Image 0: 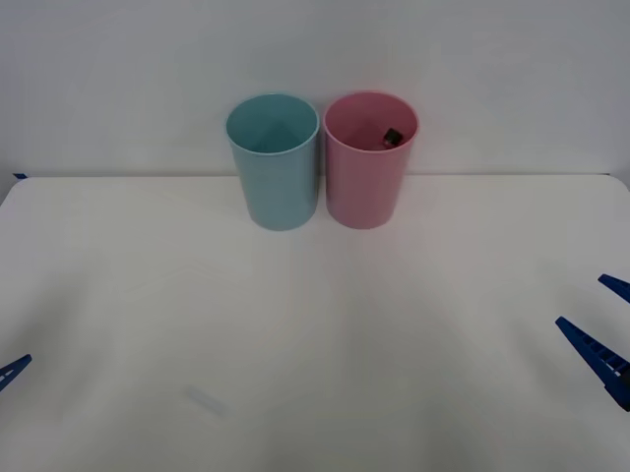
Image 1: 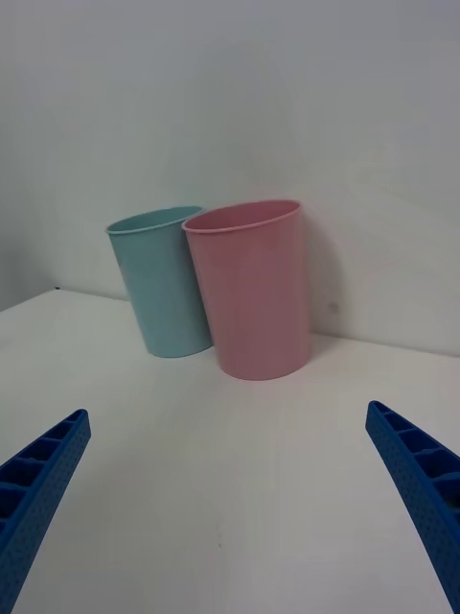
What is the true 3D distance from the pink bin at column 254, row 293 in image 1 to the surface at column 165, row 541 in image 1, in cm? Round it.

28

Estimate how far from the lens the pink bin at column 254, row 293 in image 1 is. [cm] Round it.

47

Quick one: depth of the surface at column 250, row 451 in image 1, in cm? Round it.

42

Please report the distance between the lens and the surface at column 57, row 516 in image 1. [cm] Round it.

38

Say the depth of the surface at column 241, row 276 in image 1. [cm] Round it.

46

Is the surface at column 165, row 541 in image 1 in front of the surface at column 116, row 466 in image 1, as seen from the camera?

yes

